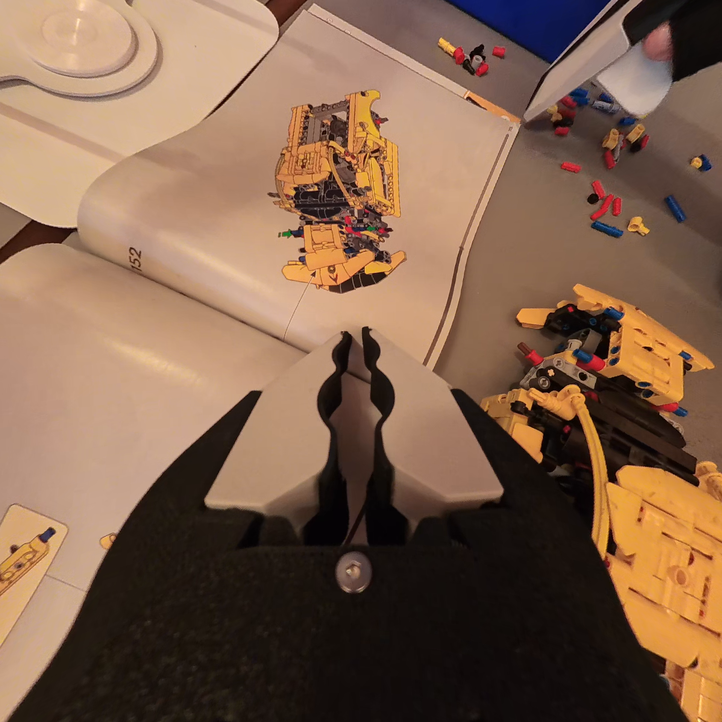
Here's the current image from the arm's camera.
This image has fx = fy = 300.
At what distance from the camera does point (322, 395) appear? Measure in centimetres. 9.5 cm
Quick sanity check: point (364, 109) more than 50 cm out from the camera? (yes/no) no
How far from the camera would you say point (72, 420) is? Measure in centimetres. 13.1 cm
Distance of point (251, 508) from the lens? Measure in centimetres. 6.3 cm
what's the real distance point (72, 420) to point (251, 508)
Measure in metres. 0.123 m
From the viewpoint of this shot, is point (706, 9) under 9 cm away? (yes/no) no
